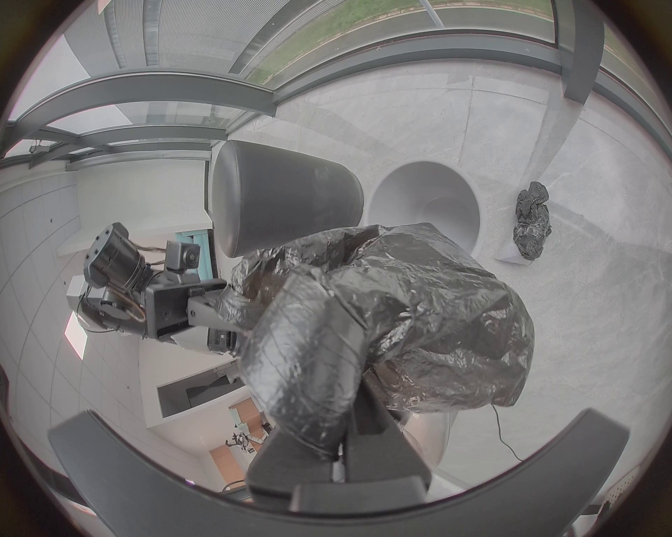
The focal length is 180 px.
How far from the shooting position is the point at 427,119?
40.7 centimetres

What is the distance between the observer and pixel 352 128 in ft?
1.950

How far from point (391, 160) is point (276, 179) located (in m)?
0.379

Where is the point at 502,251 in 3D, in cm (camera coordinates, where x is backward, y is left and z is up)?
(-35.0, -41.1, 4.4)

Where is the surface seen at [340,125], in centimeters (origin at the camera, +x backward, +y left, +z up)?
(-63.0, -1.6, 59.2)

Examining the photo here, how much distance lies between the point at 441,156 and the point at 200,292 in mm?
609

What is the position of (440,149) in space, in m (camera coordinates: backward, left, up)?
(-0.410, -0.295, 0.337)

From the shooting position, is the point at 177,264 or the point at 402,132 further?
the point at 402,132

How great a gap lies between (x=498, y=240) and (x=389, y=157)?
0.415 metres

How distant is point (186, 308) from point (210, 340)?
35.7 cm

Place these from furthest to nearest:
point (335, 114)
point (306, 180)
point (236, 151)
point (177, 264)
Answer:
point (335, 114) → point (306, 180) → point (236, 151) → point (177, 264)

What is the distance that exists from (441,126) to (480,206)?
1.198 feet

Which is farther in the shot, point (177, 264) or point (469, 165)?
point (469, 165)

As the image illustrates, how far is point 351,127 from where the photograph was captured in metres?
0.598

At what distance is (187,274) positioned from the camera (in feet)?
0.526

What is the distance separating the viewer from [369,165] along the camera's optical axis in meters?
0.587

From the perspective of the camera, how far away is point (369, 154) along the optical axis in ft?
1.890

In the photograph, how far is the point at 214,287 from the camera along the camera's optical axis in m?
0.181

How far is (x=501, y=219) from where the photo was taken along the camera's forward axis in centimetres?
34.7

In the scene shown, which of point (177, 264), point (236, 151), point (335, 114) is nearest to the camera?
point (177, 264)

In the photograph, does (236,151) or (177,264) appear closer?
(177,264)

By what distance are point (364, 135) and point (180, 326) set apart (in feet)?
2.429

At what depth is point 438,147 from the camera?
413mm
